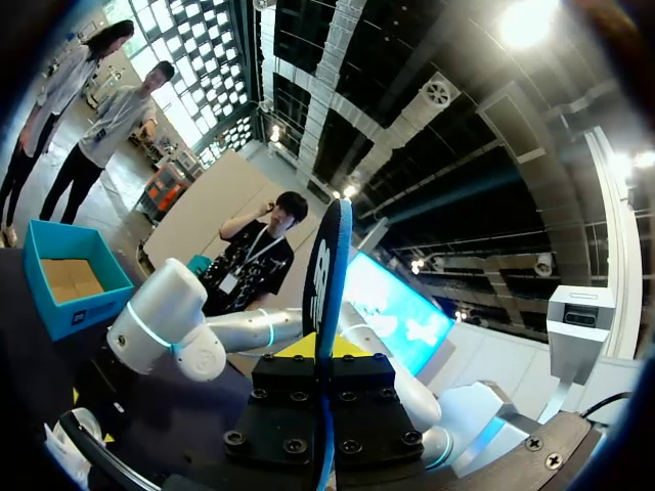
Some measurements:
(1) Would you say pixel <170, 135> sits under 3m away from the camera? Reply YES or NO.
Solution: NO
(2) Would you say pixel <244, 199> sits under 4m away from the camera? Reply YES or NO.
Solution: YES
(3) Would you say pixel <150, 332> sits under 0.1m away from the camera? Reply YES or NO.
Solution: NO
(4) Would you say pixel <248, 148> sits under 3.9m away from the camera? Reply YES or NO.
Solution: NO
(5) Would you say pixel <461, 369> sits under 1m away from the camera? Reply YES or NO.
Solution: NO
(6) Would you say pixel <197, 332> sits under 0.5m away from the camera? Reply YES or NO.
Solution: YES
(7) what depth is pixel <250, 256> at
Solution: 1.47m.
